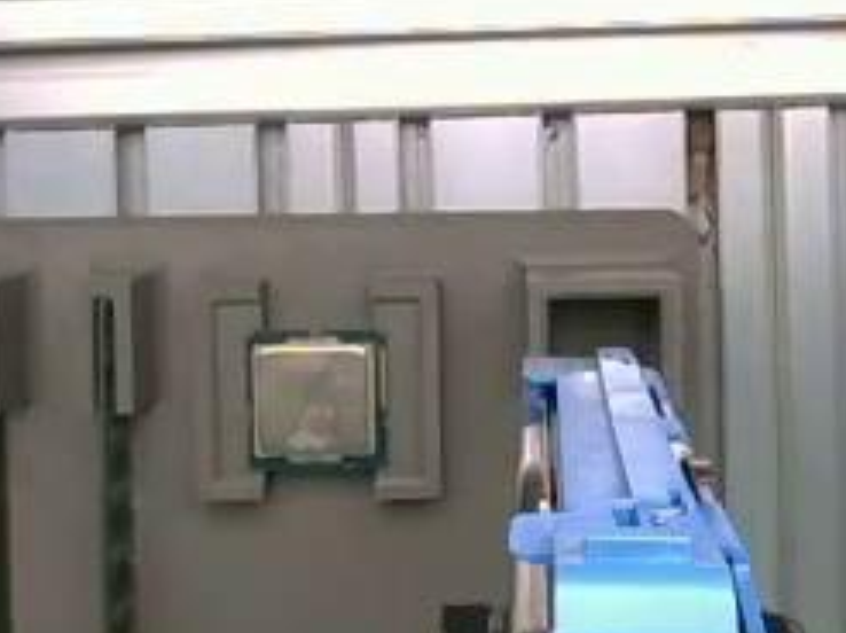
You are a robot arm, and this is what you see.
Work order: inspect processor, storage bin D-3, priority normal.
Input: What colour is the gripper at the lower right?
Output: The gripper is blue.
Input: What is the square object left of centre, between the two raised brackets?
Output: It is a computer processor chip.
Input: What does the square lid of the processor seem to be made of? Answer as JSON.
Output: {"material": "metal"}
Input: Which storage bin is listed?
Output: Bin D-3
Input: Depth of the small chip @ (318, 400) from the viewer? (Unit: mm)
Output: 358 mm
